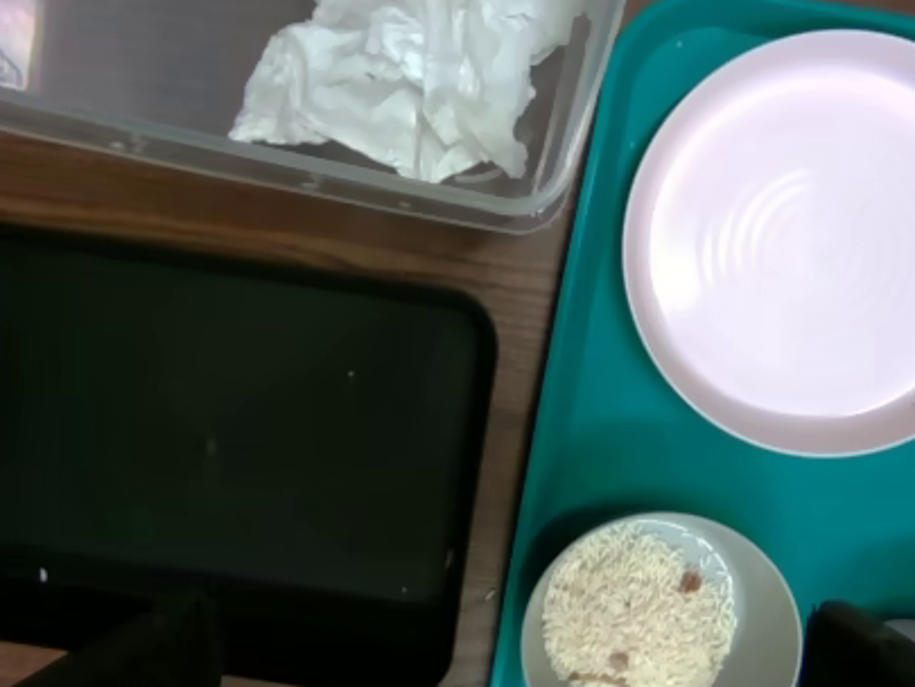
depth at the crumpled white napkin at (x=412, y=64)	283 mm
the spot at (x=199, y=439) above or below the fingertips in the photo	Above
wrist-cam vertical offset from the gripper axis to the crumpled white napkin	Up: 54 mm
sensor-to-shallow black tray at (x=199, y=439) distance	353 mm
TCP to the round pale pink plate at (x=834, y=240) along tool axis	257 mm
